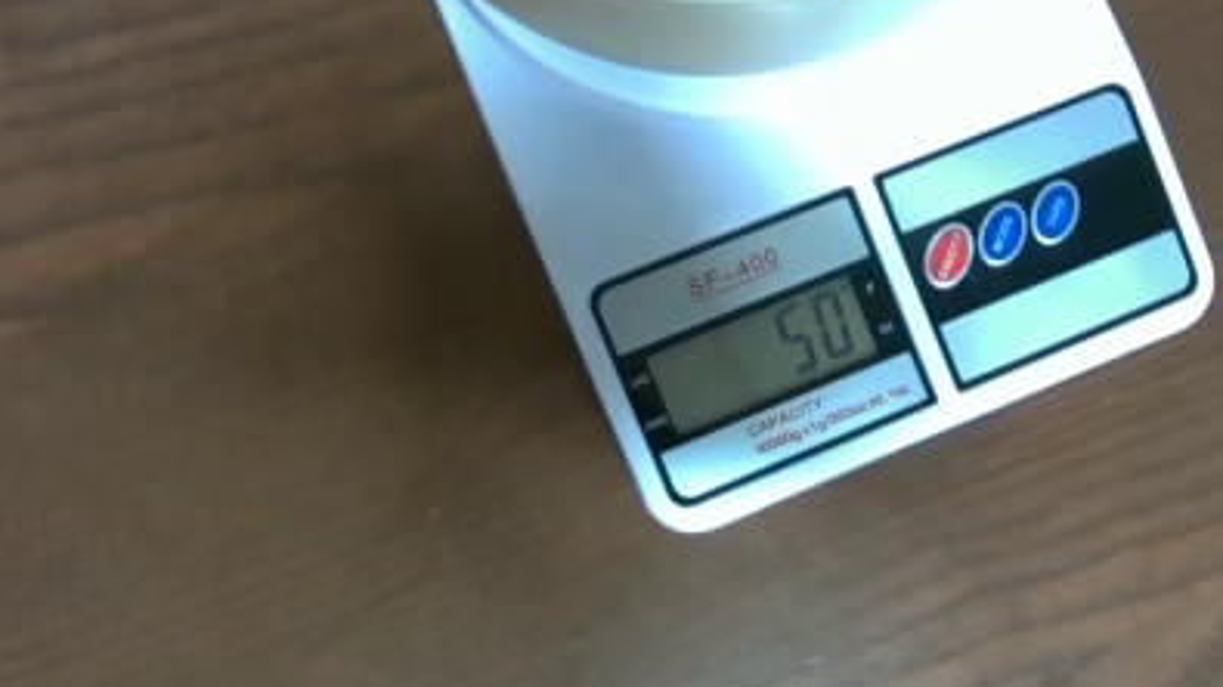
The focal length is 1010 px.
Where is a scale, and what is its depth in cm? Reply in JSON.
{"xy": [868, 236], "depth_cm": 23.7}
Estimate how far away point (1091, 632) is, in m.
0.250
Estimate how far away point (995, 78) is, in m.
0.241
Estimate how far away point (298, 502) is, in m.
0.243
